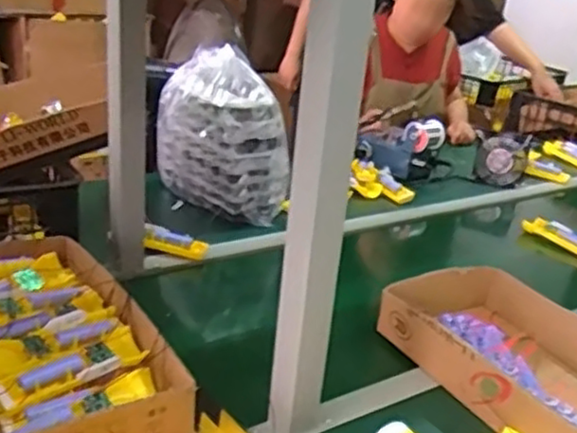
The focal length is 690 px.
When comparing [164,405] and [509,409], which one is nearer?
[164,405]

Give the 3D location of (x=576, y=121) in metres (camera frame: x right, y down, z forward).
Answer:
(0.832, -0.270, 2.034)

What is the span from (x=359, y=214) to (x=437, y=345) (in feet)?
1.931

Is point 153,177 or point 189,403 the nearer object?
point 189,403

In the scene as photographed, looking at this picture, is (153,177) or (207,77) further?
(153,177)

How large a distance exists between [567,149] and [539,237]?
67.6 centimetres

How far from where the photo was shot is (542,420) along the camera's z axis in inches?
28.47

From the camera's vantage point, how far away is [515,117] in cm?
222.1

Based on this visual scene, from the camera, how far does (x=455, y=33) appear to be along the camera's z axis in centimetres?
216.2

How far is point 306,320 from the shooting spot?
0.692m

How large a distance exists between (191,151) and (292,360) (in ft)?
2.291

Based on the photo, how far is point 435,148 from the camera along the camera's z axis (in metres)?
1.633

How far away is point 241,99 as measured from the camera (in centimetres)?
122.0

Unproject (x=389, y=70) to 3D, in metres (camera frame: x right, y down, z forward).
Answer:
(0.296, -0.422, 2.063)

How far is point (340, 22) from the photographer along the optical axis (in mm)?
591

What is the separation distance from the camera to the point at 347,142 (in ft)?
2.095

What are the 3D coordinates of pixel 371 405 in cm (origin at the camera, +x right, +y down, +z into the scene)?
(9.9, 22.4, 80.1)

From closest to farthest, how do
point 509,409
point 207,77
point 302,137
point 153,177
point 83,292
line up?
point 302,137 → point 509,409 → point 83,292 → point 207,77 → point 153,177

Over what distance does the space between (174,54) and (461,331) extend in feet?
3.519

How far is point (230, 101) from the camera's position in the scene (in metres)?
1.217

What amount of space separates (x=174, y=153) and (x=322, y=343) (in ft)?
2.404

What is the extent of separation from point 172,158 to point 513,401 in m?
0.835

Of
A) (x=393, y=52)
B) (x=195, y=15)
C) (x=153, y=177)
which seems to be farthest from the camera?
(x=393, y=52)
